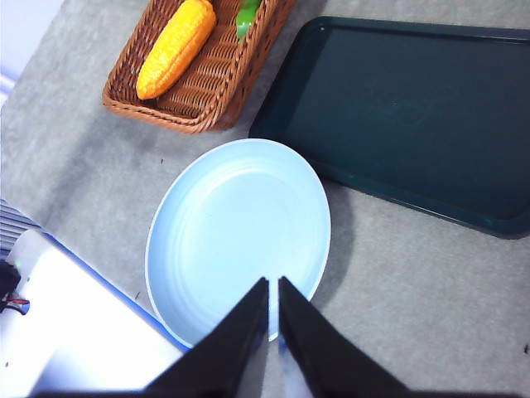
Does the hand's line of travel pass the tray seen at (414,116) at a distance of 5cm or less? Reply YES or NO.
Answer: NO
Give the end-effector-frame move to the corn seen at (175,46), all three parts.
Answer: Left 11.1cm, up 7.8cm and forward 36.4cm
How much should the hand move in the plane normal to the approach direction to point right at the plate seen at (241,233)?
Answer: Left 3.0cm and down 9.3cm
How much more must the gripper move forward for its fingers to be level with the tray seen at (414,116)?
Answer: 21.1cm
